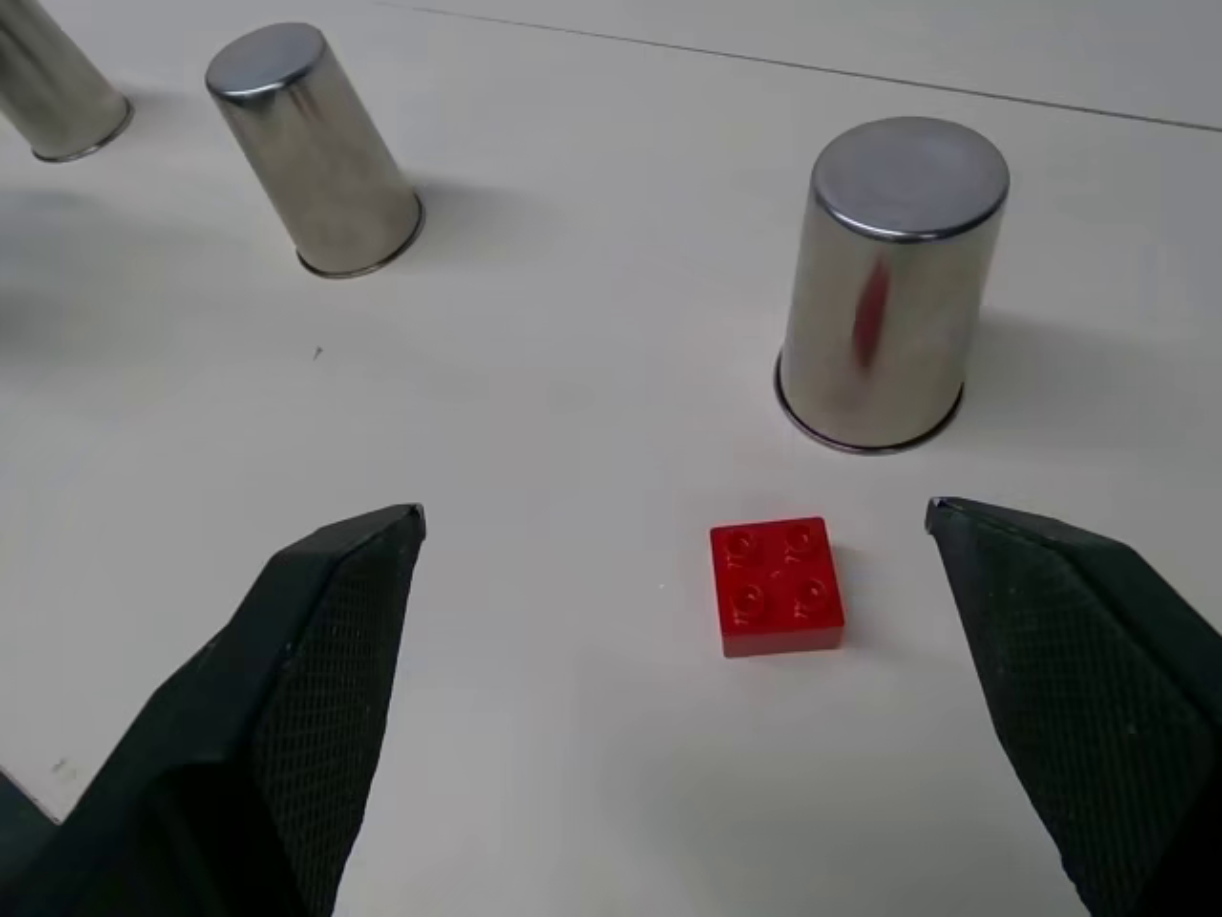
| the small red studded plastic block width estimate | 3.0cm |
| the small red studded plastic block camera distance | 19.0cm |
